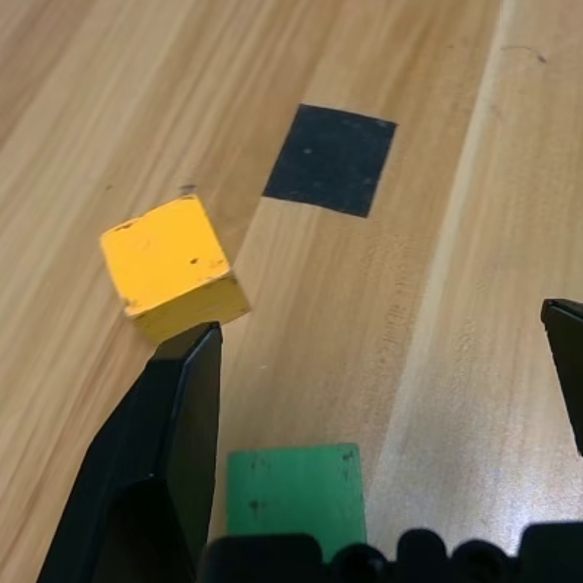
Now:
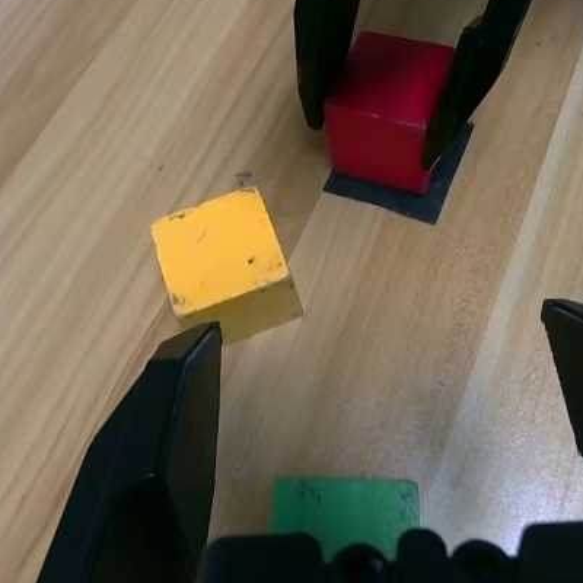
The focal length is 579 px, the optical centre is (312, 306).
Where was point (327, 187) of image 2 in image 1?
[265, 192]
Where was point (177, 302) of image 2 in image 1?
[128, 304]
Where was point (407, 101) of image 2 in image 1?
moved
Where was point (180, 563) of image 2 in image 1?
on the gripper
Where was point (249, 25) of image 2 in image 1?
[184, 49]
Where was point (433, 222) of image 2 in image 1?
[365, 215]
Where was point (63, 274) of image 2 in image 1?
[22, 294]
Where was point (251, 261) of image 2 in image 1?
[194, 261]
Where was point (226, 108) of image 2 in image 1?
[167, 127]
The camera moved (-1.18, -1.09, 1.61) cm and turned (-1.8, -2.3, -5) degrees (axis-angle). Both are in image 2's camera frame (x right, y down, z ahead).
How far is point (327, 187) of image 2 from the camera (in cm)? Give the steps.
In image 1: (265, 192)
Lens distortion: small
Corrected for the turn = (265, 192) rotated by (1.8, 2.3, 5) degrees = (299, 171)
Disparity in x = 299 - 327 = -28 px
Pixels from centre = 299 - 312 = -13 px
Depth = (focal length * move right - pixels from centre * move ahead) / disparity = (579 * (-1.18) - (-13) * 1.61) / (-28) = (-683.22 - (-20.93)) / (-28) = -662.29 / (-28) = 23.7 cm
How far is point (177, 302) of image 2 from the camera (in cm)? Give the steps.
In image 1: (128, 304)
Lens distortion: small
Corrected for the turn = (128, 304) rotated by (1.8, 2.3, 5) degrees = (155, 271)
Disparity in y = 271 - 302 = -31 px
Pixels from centre = 271 - 306 = -35 px
Depth = (focal length * move down - pixels from centre * move ahead) / disparity = (579 * (-1.09) - (-35) * 1.61) / (-31) = (-631.11 - (-56.35)) / (-31) = -574.76 / (-31) = 18.5 cm
